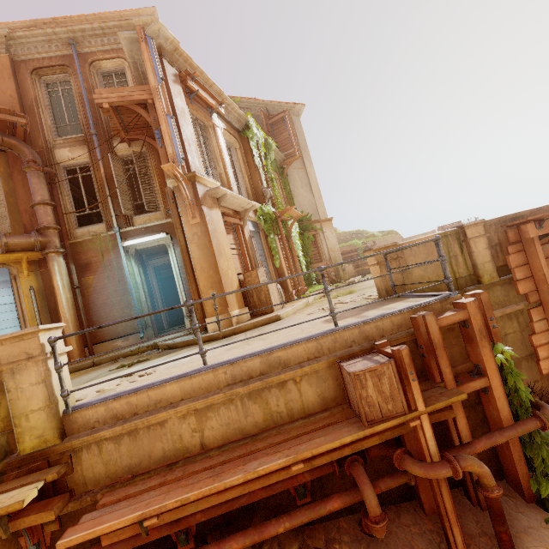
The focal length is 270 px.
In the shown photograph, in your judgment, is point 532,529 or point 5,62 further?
point 5,62

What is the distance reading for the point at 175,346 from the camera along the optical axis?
291 inches

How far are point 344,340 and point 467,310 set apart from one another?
1832mm

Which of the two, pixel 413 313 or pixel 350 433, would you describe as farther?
pixel 413 313

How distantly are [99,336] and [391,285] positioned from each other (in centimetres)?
1042

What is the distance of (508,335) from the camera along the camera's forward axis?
648 centimetres

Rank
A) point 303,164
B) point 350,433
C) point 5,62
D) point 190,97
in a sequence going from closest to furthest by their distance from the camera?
point 350,433 < point 190,97 < point 5,62 < point 303,164

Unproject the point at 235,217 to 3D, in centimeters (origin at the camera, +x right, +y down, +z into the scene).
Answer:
(-145, -213, 1023)

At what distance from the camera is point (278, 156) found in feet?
57.7

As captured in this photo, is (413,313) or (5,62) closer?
(413,313)

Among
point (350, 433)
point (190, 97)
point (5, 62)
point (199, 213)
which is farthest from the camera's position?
point (5, 62)

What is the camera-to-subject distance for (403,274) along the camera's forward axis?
6395 mm

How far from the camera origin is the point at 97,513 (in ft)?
10.0

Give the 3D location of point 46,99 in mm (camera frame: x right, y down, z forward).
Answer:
(-9412, -7249, 11344)

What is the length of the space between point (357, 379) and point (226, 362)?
70.4 inches

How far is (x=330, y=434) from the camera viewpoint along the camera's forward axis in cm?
333

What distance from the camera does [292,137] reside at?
1794 centimetres

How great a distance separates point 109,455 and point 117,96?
10.1 metres

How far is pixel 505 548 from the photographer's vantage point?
3.12 meters

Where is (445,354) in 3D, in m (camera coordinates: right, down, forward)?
(2.42, 1.13, 3.88)

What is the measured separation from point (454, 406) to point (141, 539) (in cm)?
436

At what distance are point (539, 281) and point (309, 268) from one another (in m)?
11.7

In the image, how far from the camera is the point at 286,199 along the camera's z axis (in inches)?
703
